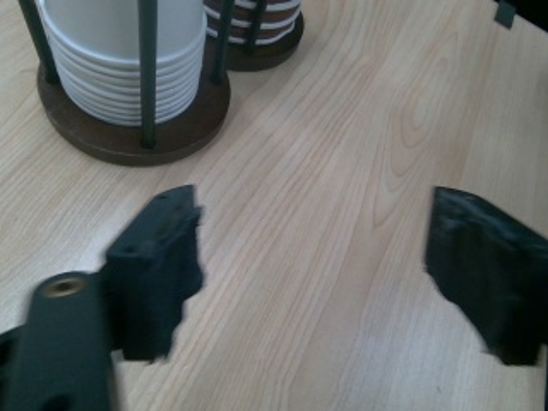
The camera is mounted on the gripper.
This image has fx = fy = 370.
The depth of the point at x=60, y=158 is 20 cm.
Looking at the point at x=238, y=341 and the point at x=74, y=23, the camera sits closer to the point at x=74, y=23.
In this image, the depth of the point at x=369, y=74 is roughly 29 cm.
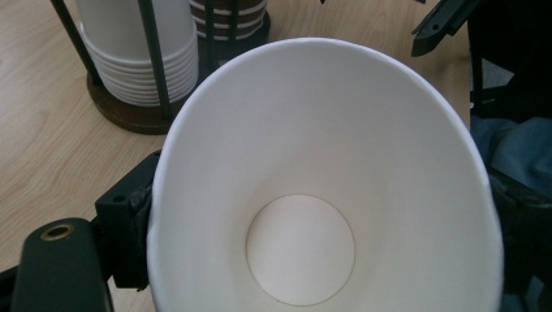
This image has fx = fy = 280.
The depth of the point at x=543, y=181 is 26 cm.
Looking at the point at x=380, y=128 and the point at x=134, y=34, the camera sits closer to the point at x=380, y=128.
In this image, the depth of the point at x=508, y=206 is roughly 7 cm.
